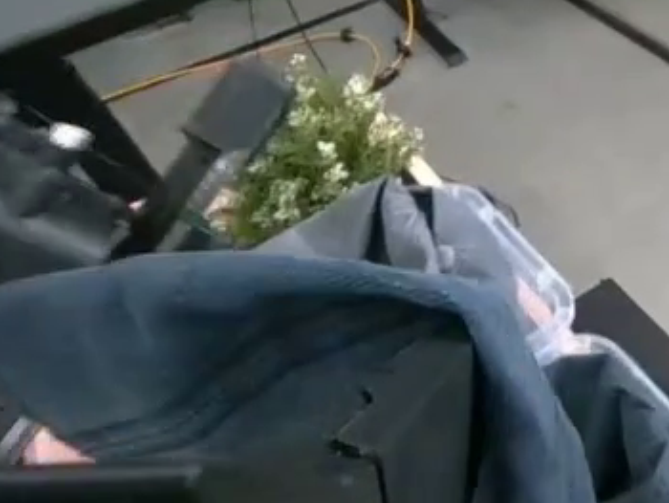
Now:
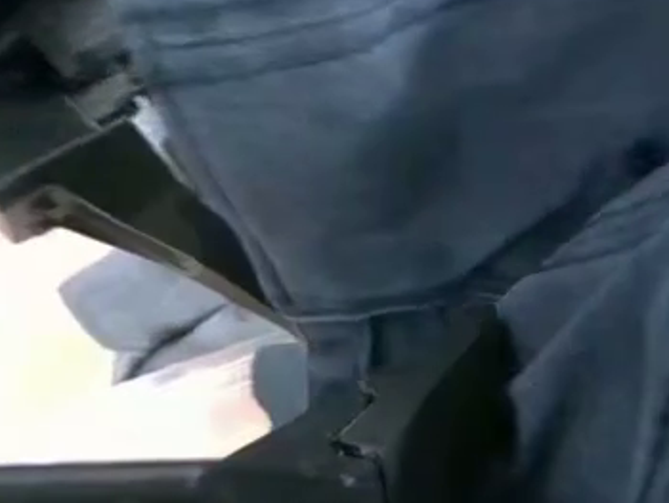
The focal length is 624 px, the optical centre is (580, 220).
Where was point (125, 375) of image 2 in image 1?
hidden
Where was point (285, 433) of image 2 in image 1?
on the gripper
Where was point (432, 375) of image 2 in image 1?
on the gripper
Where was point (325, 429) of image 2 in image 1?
on the gripper
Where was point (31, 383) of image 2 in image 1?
out of view
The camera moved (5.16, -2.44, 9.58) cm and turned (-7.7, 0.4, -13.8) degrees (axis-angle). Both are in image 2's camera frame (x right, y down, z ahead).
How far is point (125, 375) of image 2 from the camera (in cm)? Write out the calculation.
Match in image 1: hidden, so can't triangulate
Depth by eye ≈ 28.3 cm
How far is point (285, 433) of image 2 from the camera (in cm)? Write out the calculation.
Match in image 1: it moves with the camera, so can't triangulate
Depth by eye ≈ 6.3 cm
